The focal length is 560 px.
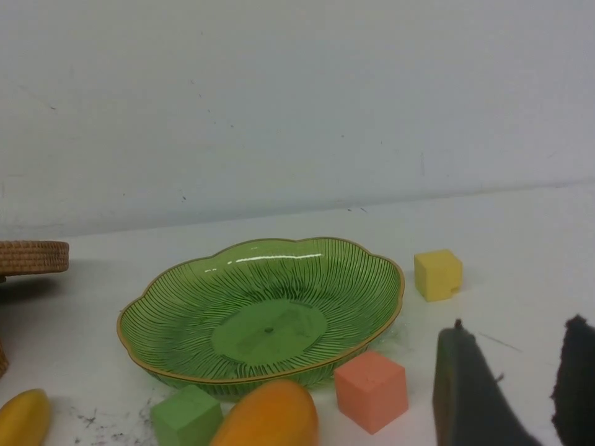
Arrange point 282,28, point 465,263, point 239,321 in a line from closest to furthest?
point 239,321, point 465,263, point 282,28

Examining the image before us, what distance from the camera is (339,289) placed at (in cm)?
55.0

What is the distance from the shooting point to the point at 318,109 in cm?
74.6

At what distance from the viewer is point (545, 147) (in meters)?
0.756

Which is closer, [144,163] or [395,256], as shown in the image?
[395,256]

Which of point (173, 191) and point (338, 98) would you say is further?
point (173, 191)

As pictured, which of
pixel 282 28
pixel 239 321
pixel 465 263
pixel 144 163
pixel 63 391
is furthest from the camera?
pixel 144 163

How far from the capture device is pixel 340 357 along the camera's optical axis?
0.398 meters

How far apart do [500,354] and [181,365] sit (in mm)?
258

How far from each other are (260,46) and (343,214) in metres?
0.245

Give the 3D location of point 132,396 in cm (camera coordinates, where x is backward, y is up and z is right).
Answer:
(-44.8, -13.9, -13.2)

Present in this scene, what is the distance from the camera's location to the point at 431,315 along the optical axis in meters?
0.505

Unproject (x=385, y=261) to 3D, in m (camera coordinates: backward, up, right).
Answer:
(-0.523, -0.036, 0.082)

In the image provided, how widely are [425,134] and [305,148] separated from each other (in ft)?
0.532

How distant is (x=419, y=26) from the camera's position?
2.281 ft

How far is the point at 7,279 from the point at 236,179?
32.1cm

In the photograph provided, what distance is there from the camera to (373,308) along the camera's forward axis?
1.670ft

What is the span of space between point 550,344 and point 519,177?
385 mm

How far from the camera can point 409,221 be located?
2.361 feet

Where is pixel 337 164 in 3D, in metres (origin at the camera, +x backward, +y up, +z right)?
(-0.778, 0.081, 0.055)

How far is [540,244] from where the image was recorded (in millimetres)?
610

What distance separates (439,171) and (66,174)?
0.523 m

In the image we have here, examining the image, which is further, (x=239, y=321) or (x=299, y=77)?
(x=299, y=77)
